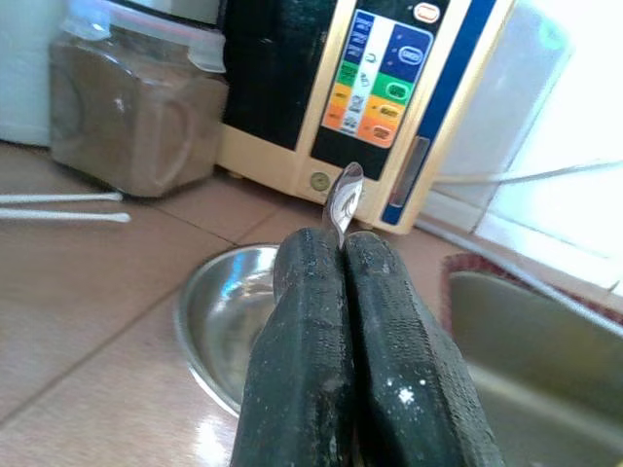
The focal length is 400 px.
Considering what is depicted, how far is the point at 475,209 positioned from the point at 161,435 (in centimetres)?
47.2

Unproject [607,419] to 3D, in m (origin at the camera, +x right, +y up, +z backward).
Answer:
(0.365, -0.231, -0.478)

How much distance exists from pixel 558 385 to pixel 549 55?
1.312 ft

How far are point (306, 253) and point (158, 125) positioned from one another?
0.264 metres

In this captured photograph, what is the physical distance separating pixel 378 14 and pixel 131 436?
0.340 m

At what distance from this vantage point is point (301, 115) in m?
0.369

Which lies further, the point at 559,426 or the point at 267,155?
the point at 559,426

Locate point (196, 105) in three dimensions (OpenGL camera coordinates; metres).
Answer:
(-0.097, 0.106, -0.322)

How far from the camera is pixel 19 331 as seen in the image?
197 millimetres

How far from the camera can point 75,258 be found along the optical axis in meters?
0.255

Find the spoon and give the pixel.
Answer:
[343,197]

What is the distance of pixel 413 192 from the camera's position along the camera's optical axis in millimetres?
378

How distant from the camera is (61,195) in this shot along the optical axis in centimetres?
30.7

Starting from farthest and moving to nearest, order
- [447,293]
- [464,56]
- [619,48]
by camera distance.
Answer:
1. [619,48]
2. [447,293]
3. [464,56]

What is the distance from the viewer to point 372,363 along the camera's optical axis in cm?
5.9

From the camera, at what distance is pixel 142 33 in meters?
0.281

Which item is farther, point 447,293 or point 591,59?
point 591,59

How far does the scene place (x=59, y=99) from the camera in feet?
1.001
